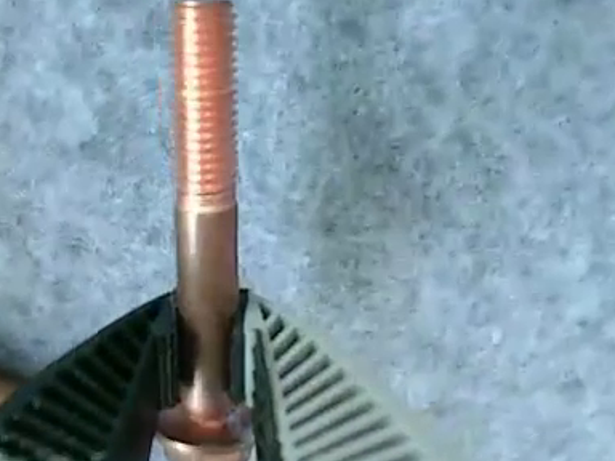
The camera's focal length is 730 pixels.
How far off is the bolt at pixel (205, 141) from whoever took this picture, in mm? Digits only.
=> 107
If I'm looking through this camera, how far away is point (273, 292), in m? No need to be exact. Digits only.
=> 0.14
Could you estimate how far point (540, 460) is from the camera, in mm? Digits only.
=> 168
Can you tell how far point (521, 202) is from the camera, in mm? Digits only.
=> 140
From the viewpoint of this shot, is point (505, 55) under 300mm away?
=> yes
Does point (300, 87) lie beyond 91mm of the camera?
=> yes
